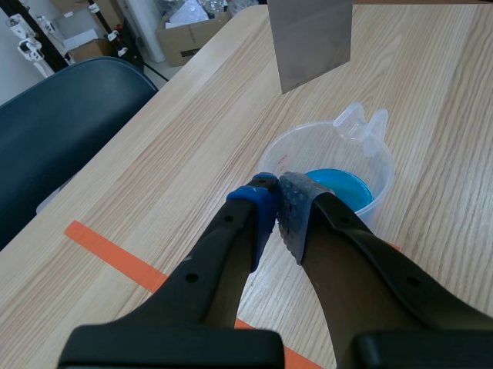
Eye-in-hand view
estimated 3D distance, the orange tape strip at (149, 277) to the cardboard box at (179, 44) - 1958 mm
